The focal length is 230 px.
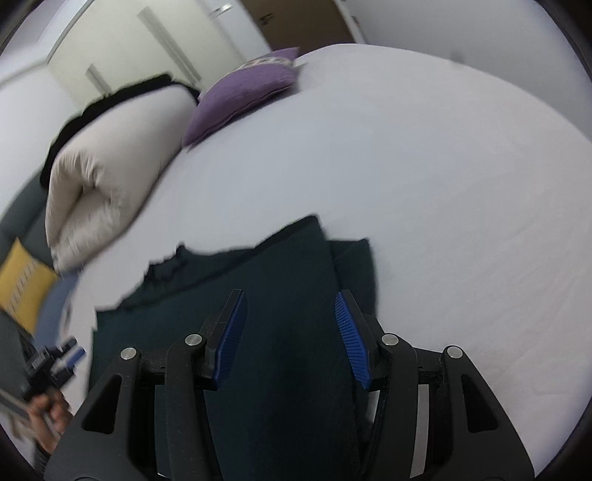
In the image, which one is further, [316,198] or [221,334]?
[316,198]

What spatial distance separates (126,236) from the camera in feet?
1.705

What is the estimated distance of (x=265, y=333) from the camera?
0.169m

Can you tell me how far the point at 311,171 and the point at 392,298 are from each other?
18.4cm

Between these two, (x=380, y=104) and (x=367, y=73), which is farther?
(x=367, y=73)

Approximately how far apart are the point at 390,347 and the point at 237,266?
0.596 ft

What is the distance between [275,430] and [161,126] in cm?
87.4

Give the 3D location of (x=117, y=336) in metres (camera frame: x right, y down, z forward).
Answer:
(-0.276, 0.150, 0.265)

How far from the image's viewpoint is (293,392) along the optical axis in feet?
0.437

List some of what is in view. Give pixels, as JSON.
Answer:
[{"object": "yellow cushion", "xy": [19, 285]}]

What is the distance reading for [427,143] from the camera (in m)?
0.203

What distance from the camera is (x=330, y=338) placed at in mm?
145

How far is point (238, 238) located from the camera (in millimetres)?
267

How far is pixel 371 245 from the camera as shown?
178mm

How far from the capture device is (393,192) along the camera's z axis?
195 millimetres

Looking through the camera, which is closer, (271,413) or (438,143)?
(271,413)

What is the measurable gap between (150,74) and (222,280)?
2.232 metres

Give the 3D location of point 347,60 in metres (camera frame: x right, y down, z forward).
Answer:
(0.177, -0.560, 0.528)
